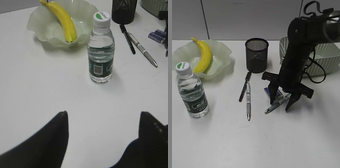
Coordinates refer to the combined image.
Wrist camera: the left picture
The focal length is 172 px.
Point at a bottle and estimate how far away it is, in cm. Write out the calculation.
Position in the image: (101, 51)
Opposite edges: (88, 47), (114, 47)
Apparent size = 114 - 88 = 26 px
Real size ≈ 5.6 cm
Depth = focal length · real size / apparent size = 172 · 5.6 / 26 = 37.0 cm
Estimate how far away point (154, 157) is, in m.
0.090
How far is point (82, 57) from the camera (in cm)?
47.8
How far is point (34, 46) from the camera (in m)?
0.504
